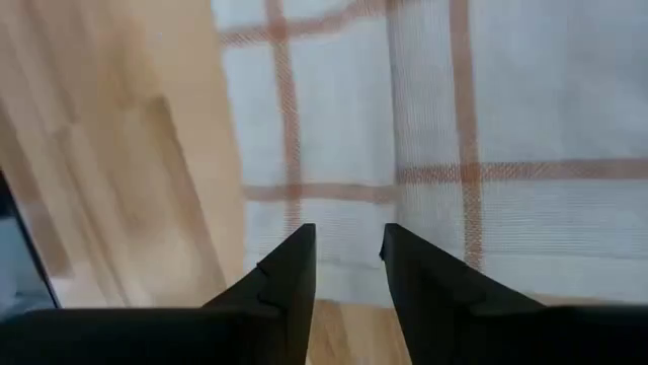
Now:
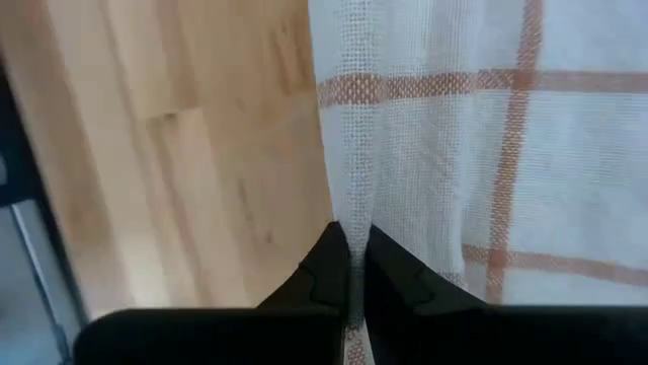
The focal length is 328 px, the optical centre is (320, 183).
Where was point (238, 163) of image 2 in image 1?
[106, 170]
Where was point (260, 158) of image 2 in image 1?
[117, 165]
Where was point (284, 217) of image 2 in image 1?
[138, 208]
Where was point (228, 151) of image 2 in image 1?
[99, 161]
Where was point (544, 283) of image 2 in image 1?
hidden
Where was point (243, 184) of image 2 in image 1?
[112, 184]
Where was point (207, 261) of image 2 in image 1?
[104, 243]
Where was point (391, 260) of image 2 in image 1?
on the gripper
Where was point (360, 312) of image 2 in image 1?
on the gripper
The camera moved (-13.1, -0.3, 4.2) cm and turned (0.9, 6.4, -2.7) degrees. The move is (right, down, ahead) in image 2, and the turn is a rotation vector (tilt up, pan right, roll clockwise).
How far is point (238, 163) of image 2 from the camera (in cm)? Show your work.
Match in image 1: (106, 170)
Lens distortion: small
Without the rotation = (106, 170) rotated by (-0.9, -6.4, 2.7) degrees = (50, 162)
Disparity in x = 50 - 238 = -188 px
Pixels from centre = 50 - 320 = -270 px
Depth = (focal length * move right - pixels from centre * move ahead) / disparity = (328 * (-13.1) - (-270) * 4.2) / (-188) = (-4296.8 - (-1134)) / (-188) = -3162.8 / (-188) = 16.8 cm
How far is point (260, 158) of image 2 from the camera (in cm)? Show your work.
Match in image 1: (117, 165)
Lens distortion: small
Without the rotation = (117, 165) rotated by (-0.9, -6.4, 2.7) degrees = (64, 158)
Disparity in x = 64 - 260 = -196 px
Pixels from centre = 64 - 320 = -256 px
Depth = (focal length * move right - pixels from centre * move ahead) / disparity = (328 * (-13.1) - (-256) * 4.2) / (-196) = (-4296.8 - (-1075.2)) / (-196) = -3221.6 / (-196) = 16.4 cm
